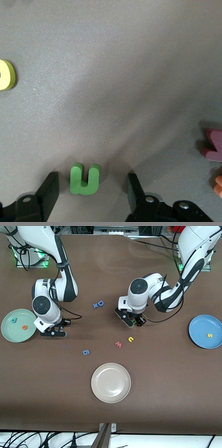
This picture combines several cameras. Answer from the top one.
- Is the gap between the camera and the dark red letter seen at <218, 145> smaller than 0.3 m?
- yes
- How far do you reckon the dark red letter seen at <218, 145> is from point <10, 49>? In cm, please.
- around 17.7 cm
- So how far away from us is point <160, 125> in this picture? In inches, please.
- around 5.7 in
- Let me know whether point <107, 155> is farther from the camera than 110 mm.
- yes
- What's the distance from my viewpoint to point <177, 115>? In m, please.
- around 0.145 m
